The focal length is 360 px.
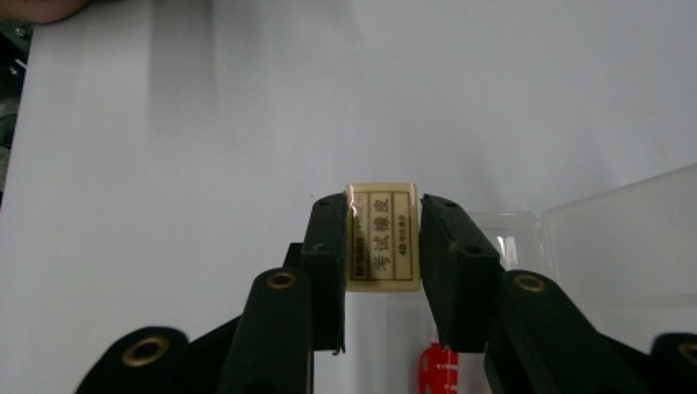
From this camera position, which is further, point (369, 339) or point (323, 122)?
point (323, 122)

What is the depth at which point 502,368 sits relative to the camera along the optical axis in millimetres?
65

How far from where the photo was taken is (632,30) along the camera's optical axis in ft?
0.77

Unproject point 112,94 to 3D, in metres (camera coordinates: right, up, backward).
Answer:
(-0.142, 0.062, -0.214)

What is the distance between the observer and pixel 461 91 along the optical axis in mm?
216

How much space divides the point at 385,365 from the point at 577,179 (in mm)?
142

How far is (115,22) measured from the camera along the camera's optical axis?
23.5cm

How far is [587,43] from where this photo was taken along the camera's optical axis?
0.757ft

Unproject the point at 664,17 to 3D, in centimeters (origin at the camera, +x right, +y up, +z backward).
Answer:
(21.3, 12.1, -24.0)

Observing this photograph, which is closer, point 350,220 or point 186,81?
point 350,220

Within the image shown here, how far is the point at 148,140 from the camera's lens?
0.663 feet

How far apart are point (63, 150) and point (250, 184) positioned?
0.11 m

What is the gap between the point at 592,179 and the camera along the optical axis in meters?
0.19

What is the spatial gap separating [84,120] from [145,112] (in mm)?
35

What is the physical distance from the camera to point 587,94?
8.47 inches

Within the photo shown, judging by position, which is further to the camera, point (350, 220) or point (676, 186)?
point (676, 186)

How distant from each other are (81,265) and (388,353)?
0.511 ft

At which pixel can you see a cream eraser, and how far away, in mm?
[382, 237], 89 mm
